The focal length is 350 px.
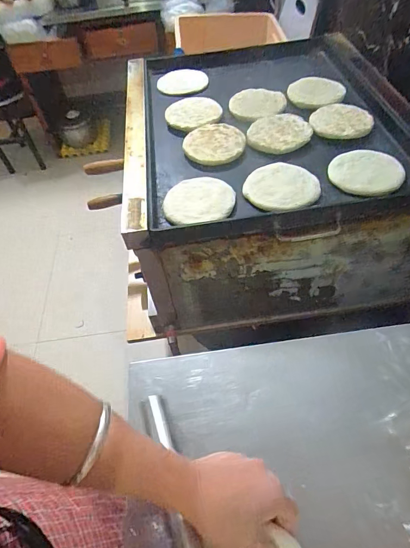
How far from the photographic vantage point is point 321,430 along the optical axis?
0.405 m

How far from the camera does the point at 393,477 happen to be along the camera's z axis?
14.47 inches

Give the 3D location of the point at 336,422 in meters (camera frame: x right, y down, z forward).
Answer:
(0.151, 0.170, 0.407)

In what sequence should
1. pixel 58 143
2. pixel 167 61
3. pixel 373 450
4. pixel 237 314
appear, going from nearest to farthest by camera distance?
pixel 373 450, pixel 237 314, pixel 167 61, pixel 58 143

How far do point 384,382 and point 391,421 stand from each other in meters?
0.045

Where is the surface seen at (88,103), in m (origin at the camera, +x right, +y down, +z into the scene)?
(-0.683, -1.003, 2.084)

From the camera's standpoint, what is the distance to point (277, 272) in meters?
0.670

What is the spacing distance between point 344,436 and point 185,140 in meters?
0.606

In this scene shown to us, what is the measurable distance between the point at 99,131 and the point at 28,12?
60.5cm

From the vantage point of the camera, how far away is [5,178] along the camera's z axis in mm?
2114

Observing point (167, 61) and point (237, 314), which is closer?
point (237, 314)

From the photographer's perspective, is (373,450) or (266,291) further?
(266,291)

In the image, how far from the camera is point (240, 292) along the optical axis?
0.714m

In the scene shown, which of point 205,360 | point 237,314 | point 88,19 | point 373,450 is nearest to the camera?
point 373,450

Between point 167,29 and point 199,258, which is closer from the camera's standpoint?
point 199,258

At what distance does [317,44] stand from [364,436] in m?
0.861

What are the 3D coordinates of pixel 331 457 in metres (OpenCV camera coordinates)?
(0.139, 0.201, 0.388)

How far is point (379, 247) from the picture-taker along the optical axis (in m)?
0.647

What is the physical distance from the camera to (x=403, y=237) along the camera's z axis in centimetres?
63.1

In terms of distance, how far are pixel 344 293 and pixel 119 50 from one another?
166.7 centimetres

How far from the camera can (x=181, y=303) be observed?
72.6cm

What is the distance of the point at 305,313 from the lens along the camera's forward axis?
0.830 m
